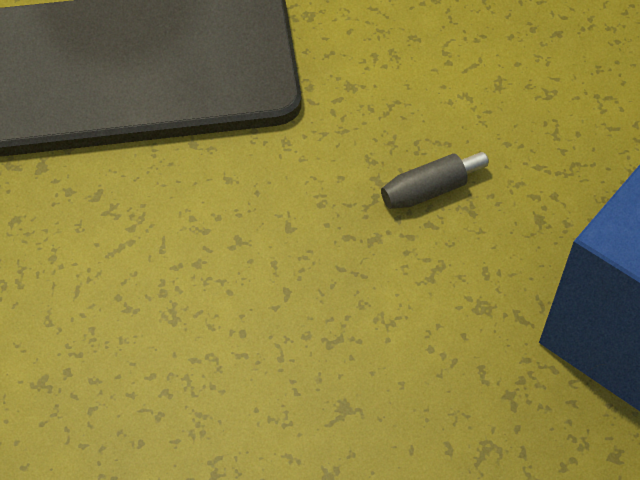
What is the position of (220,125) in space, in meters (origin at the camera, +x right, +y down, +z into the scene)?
(-0.036, -0.041, 0.369)

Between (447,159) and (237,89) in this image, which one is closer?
(447,159)

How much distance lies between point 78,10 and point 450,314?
0.19 meters

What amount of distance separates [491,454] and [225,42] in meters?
0.18

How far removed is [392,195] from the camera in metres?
0.34

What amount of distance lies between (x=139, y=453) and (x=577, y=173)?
17.9 cm

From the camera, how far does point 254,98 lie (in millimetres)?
372

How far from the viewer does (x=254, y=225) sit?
35.0cm

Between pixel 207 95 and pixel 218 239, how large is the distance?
2.33 inches

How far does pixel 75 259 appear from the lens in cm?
34.3

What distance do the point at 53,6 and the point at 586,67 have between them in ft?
0.68

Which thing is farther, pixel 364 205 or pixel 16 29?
pixel 16 29

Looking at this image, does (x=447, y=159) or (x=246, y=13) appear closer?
(x=447, y=159)

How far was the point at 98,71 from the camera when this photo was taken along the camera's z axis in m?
0.38

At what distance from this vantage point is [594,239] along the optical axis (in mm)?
274

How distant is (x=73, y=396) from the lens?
31.5 cm

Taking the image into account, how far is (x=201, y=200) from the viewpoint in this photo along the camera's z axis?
356 millimetres

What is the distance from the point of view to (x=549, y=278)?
33.7 centimetres

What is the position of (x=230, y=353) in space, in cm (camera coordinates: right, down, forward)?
(-2.8, 3.6, 32.2)

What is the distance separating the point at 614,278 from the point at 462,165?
0.09 metres

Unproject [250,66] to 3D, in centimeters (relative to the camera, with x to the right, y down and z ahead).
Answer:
(-2.6, -6.5, 38.1)
